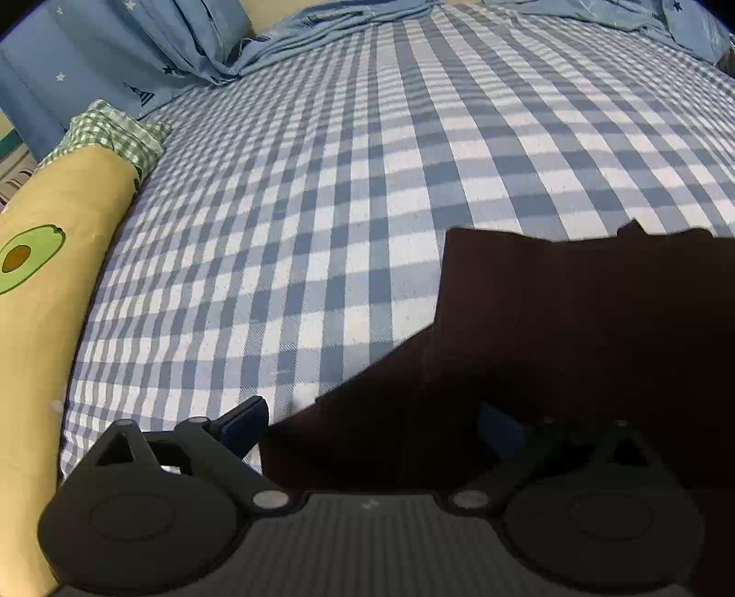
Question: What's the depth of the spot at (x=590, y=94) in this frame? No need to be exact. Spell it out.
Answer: Twenty-seven centimetres

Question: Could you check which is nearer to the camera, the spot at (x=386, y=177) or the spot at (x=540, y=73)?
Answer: The spot at (x=386, y=177)

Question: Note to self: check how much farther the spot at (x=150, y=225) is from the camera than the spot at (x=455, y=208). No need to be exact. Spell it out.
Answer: Fourteen centimetres

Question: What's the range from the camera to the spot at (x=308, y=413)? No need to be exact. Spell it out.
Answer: Eighteen centimetres

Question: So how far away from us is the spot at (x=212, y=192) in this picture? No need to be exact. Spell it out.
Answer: Thirty-five centimetres

